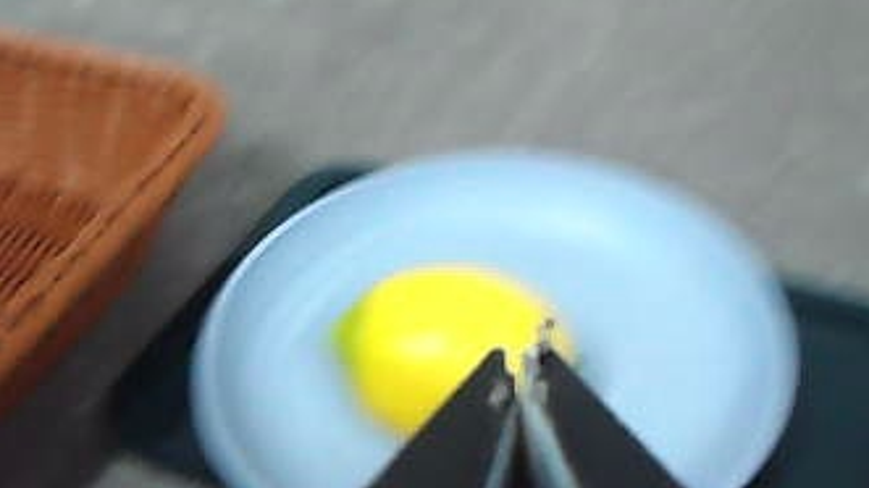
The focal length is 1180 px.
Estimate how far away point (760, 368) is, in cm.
39.3
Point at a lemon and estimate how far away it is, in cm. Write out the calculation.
Pixel: (421, 331)
Endpoints: (351, 378), (533, 292)
Size in the image = √((533 - 351)² + (378 - 292)²) = 201 px
Real size ≈ 6.3 cm
Depth = focal length · real size / size in the image = 1180 · 6.3 / 201 = 37.0 cm
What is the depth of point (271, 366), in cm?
40.5
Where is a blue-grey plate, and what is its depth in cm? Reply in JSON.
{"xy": [670, 305], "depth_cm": 43.2}
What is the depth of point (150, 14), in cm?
62.1
